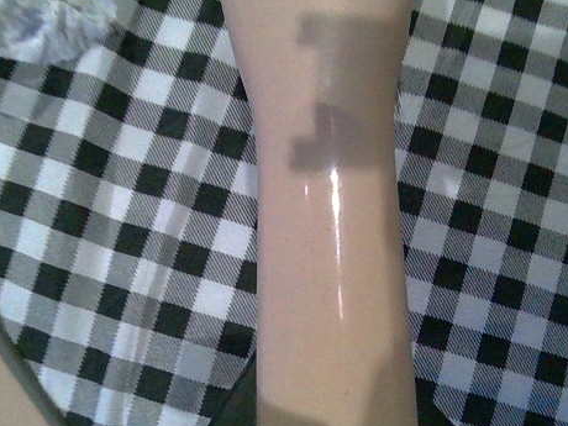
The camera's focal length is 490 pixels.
Prompt: i need the depth for the spot at pixel <417, 57>
Give it in inches. Format: JSON
Response: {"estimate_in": 6.4}

Prompt: Which is further into the scene, the spot at pixel <14, 121> or the spot at pixel <357, 154>? Format: JSON
Response: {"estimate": "spot at pixel <14, 121>"}

Prompt: Give the depth of the spot at pixel <303, 369> relative to the camera. Give it in inches. Format: JSON
Response: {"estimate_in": 2.7}

Prompt: What's the distance between the spot at pixel <303, 369> and the spot at pixel <357, 154>? Give it in inches. Format: JSON
Response: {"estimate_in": 1.3}

Prompt: Find the distance between the spot at pixel <246, 33> and the camera. Give it in inches. Format: JSON
Response: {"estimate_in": 3.5}

Prompt: Figure out whether the spot at pixel <68, 158> or the spot at pixel <268, 235> is nearer the camera. Format: JSON
Response: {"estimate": "spot at pixel <268, 235>"}

